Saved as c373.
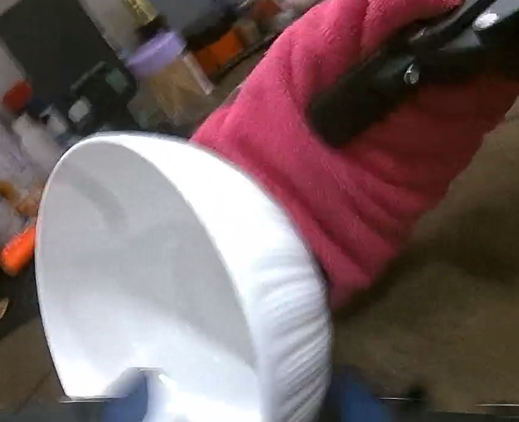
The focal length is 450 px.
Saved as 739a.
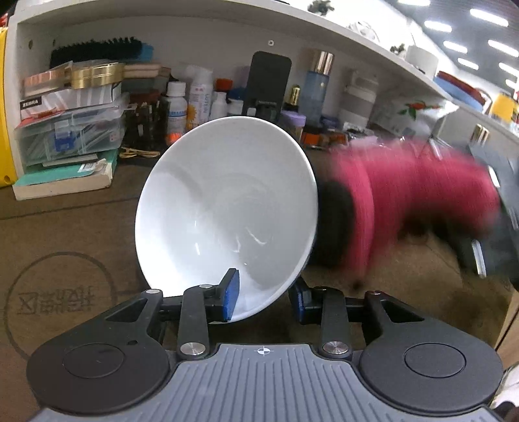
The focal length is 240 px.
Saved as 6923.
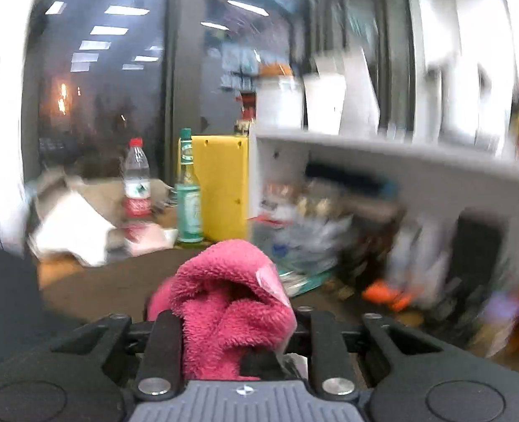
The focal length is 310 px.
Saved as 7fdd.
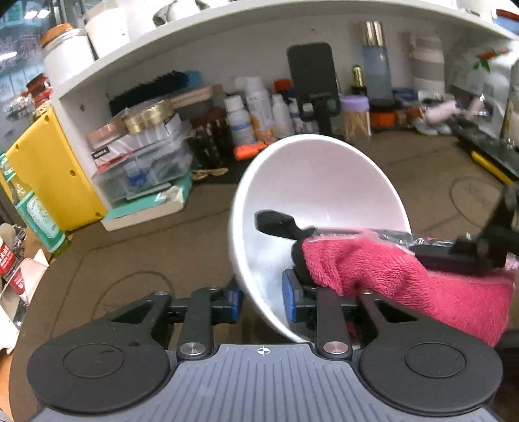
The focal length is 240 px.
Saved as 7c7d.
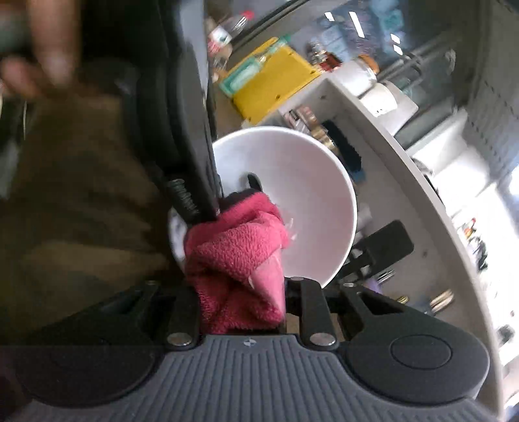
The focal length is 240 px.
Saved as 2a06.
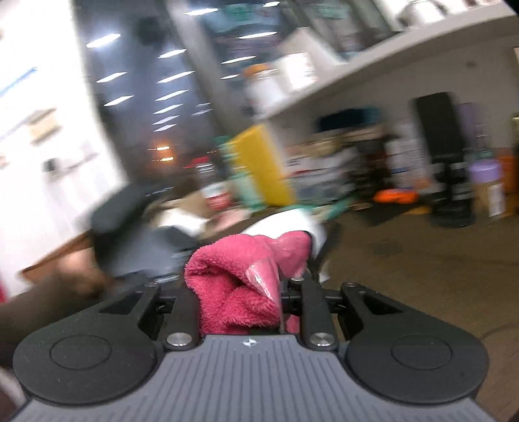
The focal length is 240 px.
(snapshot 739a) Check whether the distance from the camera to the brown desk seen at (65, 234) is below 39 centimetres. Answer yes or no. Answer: yes
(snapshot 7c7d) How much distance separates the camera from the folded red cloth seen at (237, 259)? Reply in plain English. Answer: The distance from the camera to the folded red cloth seen at (237, 259) is 8 centimetres.
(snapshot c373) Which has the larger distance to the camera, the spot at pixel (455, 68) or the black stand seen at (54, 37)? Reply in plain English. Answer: Measured from the camera, the farther of the spot at pixel (455, 68) and the black stand seen at (54, 37) is the black stand seen at (54, 37).
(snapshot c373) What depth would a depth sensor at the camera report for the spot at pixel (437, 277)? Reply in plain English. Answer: Looking through the camera, the spot at pixel (437, 277) is about 17 centimetres away.
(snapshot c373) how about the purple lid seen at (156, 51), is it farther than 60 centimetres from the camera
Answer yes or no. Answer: no
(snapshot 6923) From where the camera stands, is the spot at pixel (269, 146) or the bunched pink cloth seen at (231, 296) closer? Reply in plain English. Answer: Of the spot at pixel (269, 146) and the bunched pink cloth seen at (231, 296), the shallower in depth is the bunched pink cloth seen at (231, 296).
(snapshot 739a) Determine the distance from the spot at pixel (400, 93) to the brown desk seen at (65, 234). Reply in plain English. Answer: Measured in 3D, the distance from the spot at pixel (400, 93) to the brown desk seen at (65, 234) is 72 centimetres.
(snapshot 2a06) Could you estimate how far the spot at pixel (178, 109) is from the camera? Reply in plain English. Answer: The camera is separated from the spot at pixel (178, 109) by 106 centimetres.
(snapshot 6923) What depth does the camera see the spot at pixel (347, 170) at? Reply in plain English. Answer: The distance between the lens and the spot at pixel (347, 170) is 54 centimetres.
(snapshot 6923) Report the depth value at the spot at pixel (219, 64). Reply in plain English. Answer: The depth at the spot at pixel (219, 64) is 117 centimetres.
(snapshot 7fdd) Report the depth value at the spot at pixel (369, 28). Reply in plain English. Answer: The spot at pixel (369, 28) appears at a camera distance of 31 centimetres.
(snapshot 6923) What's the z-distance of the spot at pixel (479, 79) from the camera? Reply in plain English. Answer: The camera sees the spot at pixel (479, 79) at a depth of 195 centimetres.
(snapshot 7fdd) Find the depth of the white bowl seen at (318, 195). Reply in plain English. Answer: Seen from the camera, the white bowl seen at (318, 195) lies at a depth of 16 centimetres.
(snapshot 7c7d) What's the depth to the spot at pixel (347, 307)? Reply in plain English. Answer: In camera coordinates, the spot at pixel (347, 307) has a depth of 8 centimetres.
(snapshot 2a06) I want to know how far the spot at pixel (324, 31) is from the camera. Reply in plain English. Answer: Measured from the camera, the spot at pixel (324, 31) is 126 centimetres away.
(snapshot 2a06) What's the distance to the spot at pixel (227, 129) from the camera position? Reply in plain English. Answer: Relative to the camera, the spot at pixel (227, 129) sits at a depth of 112 centimetres.
